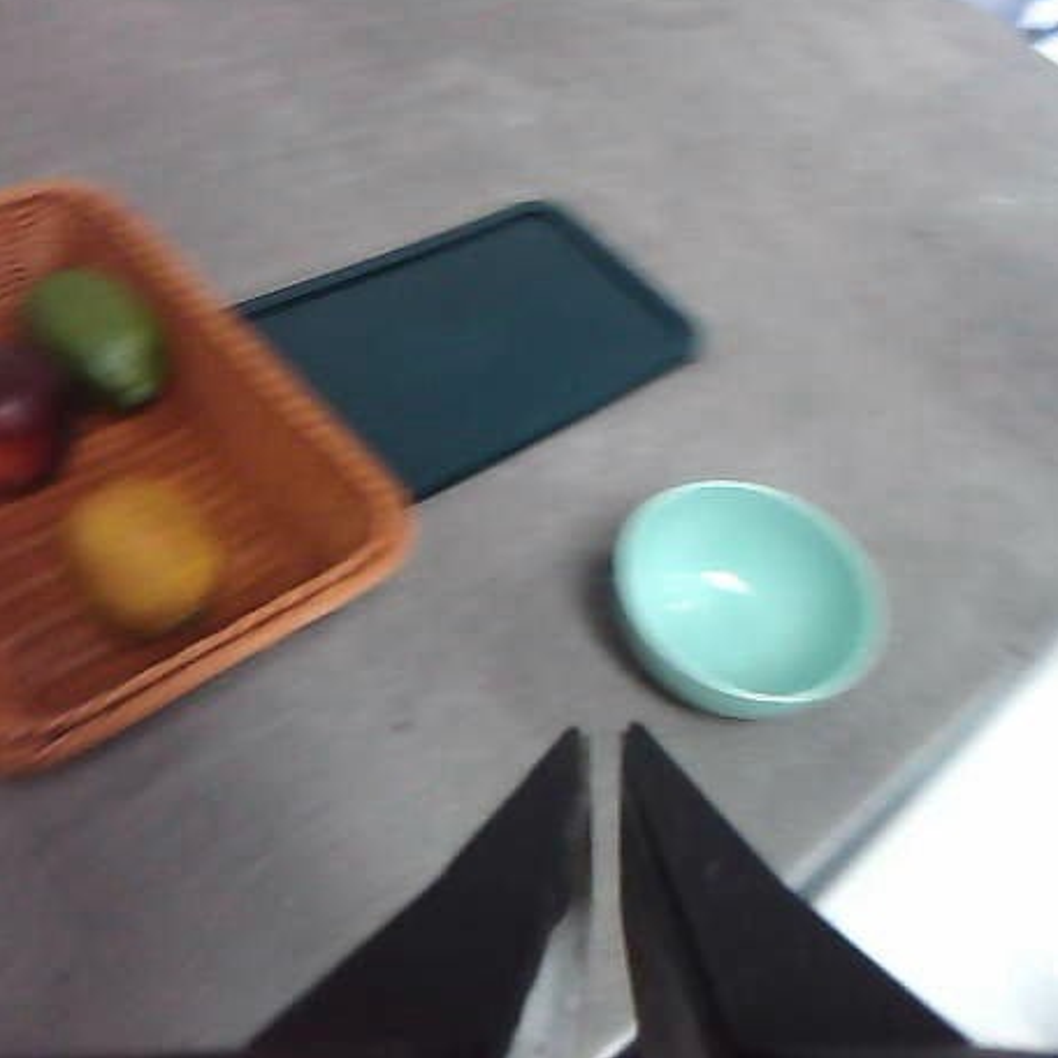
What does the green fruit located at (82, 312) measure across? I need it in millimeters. 47 mm
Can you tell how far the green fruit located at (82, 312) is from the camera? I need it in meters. 0.488 m
